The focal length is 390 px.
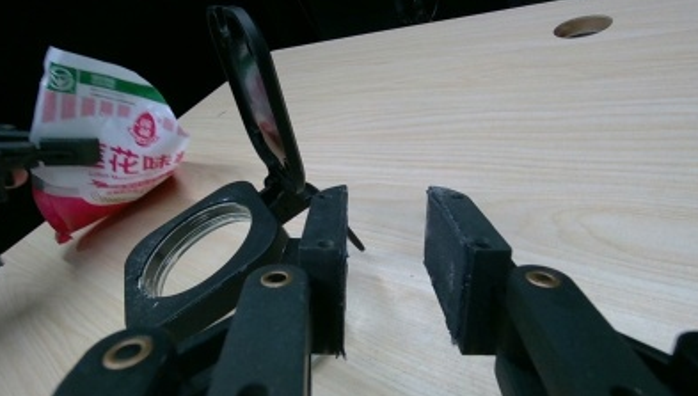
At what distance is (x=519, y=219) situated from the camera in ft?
0.741

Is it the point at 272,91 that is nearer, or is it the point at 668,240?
the point at 272,91

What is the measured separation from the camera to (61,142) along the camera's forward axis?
316 millimetres

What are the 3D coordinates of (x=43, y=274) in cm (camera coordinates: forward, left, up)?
(39.6, 31.1, -7.8)

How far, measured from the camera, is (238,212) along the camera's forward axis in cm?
20.0

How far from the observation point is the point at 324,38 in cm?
159.4

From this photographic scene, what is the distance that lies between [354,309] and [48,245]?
40.8 centimetres

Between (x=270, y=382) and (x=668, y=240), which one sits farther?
(x=668, y=240)

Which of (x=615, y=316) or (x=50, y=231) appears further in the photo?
(x=50, y=231)

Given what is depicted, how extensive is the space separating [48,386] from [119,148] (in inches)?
7.33

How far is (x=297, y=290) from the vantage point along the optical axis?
0.221ft

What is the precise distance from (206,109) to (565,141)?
51.6cm

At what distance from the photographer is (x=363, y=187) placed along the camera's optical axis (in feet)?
1.003

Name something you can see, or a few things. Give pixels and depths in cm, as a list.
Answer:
- packet [123,125]: 33.1 cm

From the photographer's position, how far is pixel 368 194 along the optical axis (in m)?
0.297

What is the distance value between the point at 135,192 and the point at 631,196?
1.314 feet

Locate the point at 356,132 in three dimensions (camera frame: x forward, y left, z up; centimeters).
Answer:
(37.6, -0.7, 6.4)

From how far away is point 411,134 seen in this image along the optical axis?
33.8 cm
